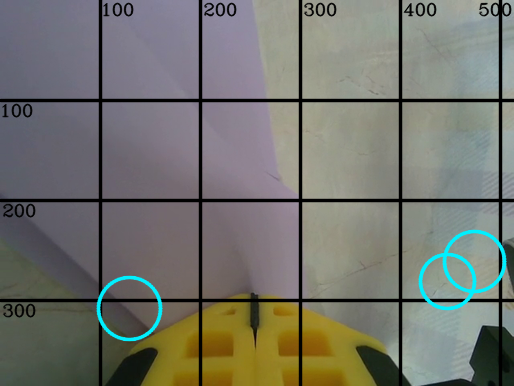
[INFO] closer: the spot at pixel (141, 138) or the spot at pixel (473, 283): spot at pixel (141, 138)
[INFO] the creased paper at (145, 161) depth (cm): 6.9
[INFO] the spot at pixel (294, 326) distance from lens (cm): 7.2
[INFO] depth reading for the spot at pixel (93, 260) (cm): 6.4
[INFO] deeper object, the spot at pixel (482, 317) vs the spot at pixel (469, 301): spot at pixel (482, 317)
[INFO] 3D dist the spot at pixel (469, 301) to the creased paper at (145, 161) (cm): 38.2
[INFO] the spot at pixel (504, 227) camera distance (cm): 44.7
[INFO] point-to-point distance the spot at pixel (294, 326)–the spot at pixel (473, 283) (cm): 35.7
